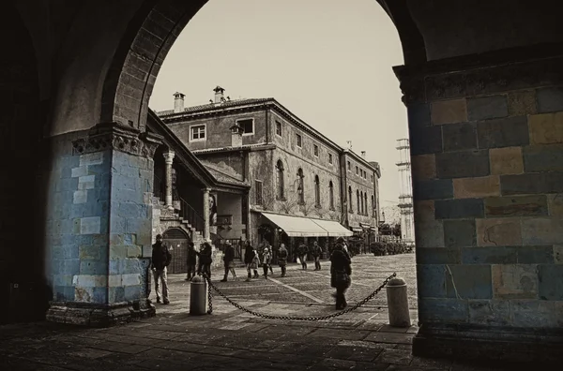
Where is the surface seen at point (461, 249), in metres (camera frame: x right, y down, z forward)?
(1.92, 0.69, 4.57)

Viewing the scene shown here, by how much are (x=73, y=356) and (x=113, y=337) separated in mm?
913

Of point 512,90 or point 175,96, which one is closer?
point 512,90

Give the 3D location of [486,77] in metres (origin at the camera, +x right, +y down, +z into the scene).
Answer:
(2.25, -1.19, 4.69)

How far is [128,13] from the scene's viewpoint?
6848 millimetres

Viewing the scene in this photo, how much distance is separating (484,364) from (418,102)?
9.34 ft

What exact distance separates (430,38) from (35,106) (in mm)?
6683

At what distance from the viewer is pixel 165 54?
24.3 feet

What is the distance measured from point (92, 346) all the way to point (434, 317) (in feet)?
13.0

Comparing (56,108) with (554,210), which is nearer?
(554,210)

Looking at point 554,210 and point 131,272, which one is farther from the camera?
point 131,272

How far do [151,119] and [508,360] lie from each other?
15159 millimetres

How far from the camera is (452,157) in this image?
4.72m

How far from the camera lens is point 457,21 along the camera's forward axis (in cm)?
487

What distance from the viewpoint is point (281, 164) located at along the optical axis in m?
25.4

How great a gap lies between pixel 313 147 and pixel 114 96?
24.3 m

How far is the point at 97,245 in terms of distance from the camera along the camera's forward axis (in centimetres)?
665

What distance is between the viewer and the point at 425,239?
186 inches

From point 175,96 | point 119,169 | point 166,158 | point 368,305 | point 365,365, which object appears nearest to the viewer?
point 365,365

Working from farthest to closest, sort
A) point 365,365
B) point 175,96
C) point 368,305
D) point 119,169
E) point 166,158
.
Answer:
point 175,96
point 166,158
point 368,305
point 119,169
point 365,365

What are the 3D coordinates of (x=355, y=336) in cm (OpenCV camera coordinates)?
(93, 192, 542)

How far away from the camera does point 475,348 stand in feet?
14.2

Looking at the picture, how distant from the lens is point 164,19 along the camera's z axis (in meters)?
7.01
